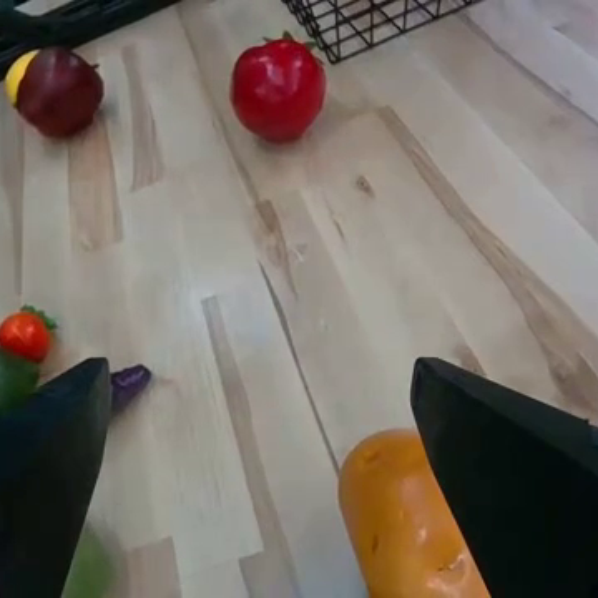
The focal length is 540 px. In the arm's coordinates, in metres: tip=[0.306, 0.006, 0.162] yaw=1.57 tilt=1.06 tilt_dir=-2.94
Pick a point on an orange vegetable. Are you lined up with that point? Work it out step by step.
Orange vegetable: at (416, 562)
Where the gripper would land, going straight down: (360, 539)
Offset right in the picture ≈ 0.019 m
Offset up in the picture ≈ -0.011 m
Picture right, in the arm's axes = (cos(yaw), sin(yaw)) = (cos(1.57), sin(1.57)) = (0.001, 1.000)
Picture up, in the arm's axes = (-sin(yaw), cos(yaw)) = (-1.000, 0.001)
Move = offset right * picture right + offset up * picture up = 0.019 * (0.001, 1.000) + (-0.011) * (-1.000, 0.001) = (0.011, 0.019) m
Target = tip + move = (0.306, 0.006) + (0.011, 0.019) = (0.317, 0.025) m
Length of the move = sqrt(0.011^2 + 0.019^2) = 0.022 m
Lined up (within 0.02 m)? 0.022 >= 0.02, so no
